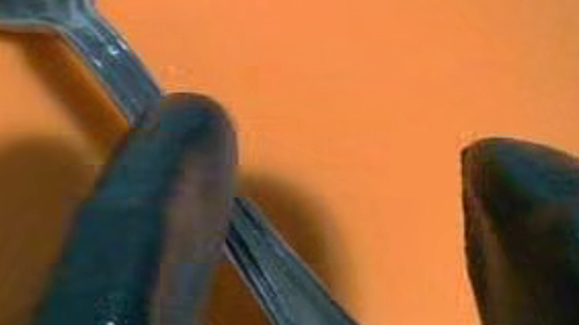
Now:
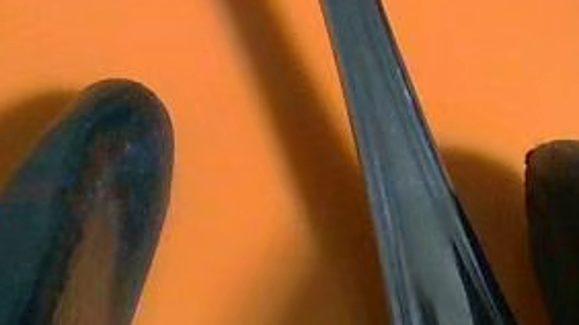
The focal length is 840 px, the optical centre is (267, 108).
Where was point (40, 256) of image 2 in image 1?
on the gripper
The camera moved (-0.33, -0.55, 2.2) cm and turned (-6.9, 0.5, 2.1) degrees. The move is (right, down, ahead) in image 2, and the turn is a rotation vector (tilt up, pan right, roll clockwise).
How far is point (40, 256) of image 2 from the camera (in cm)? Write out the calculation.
Match in image 1: it moves with the camera, so can't triangulate
Estimated depth ≈ 6.7 cm
